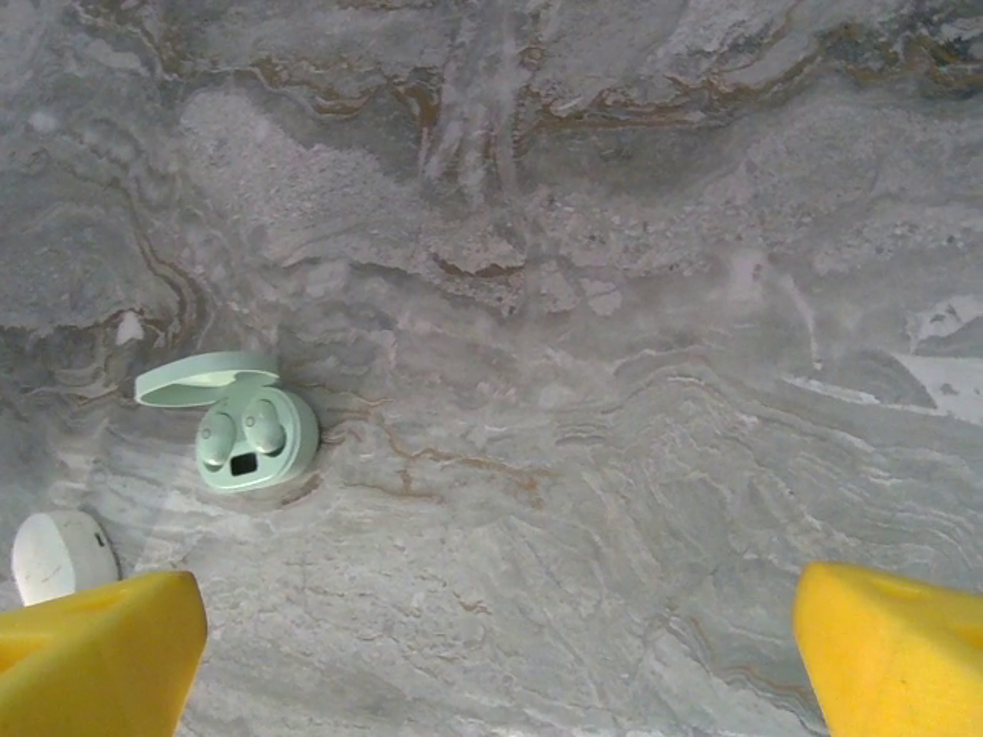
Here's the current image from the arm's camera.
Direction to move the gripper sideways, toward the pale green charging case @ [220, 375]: left.
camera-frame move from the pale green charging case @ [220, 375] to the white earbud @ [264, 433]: 13 mm to the right, 23 mm down and 11 mm forward
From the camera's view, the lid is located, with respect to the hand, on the left.
